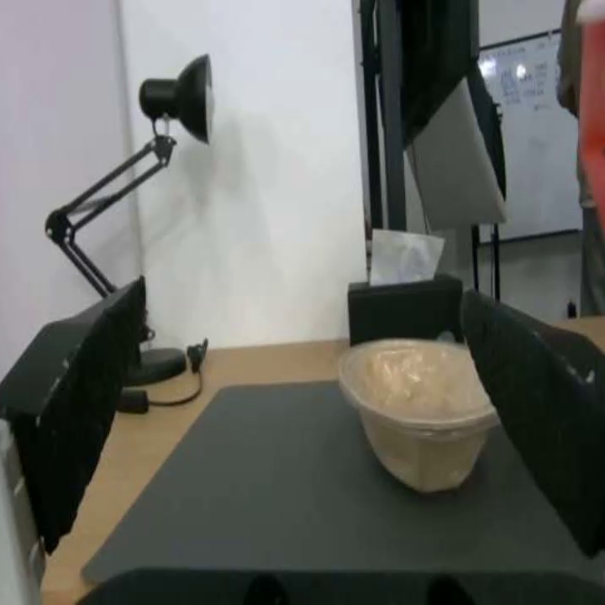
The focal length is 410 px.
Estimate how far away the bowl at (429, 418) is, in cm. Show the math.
Actual span ≈ 16.6 cm
Endpoints: (390, 340), (461, 483)
Apparent span = √((461 − 390)² + (483 − 340)²) = 160 px
Depth = focal length × actual span ÷ apparent span = 410 × 16.6 ÷ 160 = 42.5 cm
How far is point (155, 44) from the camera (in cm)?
93.8
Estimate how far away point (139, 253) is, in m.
0.98
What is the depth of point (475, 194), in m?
1.82
